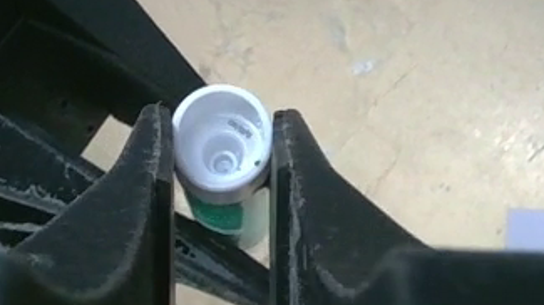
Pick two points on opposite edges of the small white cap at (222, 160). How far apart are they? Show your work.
Real span ≈ 2.4 cm
Edges: (222, 84), (222, 203)
Span in the image = 203 - 84 = 119 px
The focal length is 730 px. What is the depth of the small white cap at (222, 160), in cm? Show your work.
Depth = focal length * real span / span in the image = 730 * 2.4 / 119 = 14.7 cm
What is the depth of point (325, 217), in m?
0.098
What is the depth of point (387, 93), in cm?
50.4
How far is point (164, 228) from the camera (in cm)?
11.3
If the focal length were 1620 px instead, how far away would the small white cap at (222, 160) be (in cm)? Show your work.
Depth = focal length * real span / span in the image = 1620 * 2.4 / 119 = 32.7 cm
